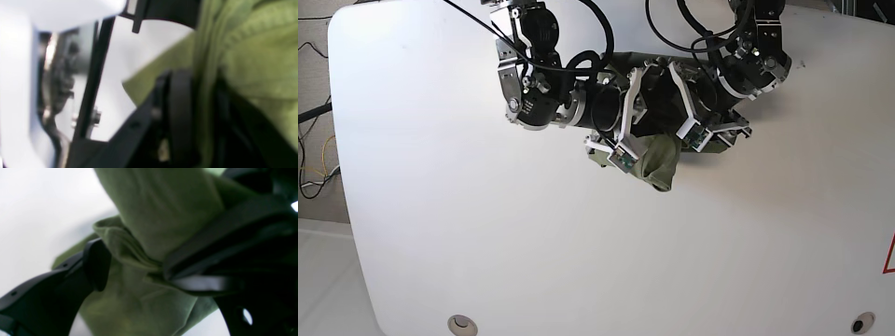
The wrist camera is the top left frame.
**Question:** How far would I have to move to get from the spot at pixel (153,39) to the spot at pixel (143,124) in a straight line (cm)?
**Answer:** 19.9

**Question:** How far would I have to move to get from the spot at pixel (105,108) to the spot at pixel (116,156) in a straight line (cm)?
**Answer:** 21.1

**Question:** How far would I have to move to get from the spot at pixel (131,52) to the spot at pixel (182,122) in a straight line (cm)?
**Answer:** 20.2

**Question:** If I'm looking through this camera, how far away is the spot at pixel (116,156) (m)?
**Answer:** 0.073

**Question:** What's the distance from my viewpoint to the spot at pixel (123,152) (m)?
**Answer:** 0.074

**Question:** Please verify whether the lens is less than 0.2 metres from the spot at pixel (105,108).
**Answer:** no

